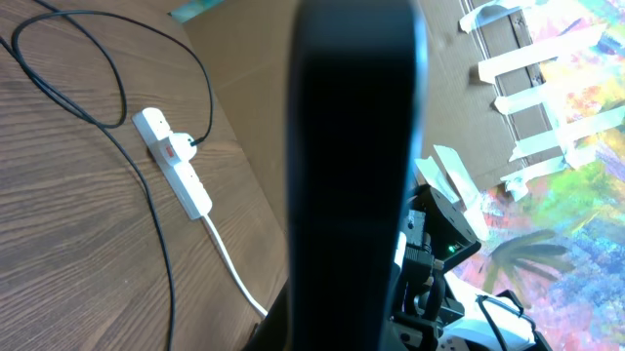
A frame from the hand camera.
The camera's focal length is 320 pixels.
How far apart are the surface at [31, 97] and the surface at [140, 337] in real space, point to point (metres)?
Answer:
roughly 0.306 m
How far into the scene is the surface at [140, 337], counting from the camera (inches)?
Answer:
Estimated at 14.4 in.
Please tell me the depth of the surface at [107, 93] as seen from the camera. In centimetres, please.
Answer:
Somewhere near 49.1 cm.
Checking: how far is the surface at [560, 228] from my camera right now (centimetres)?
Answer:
Approximately 92.6 cm.
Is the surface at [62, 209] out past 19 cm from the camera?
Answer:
Yes
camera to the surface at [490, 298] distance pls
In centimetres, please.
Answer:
It's 39.2 cm away.
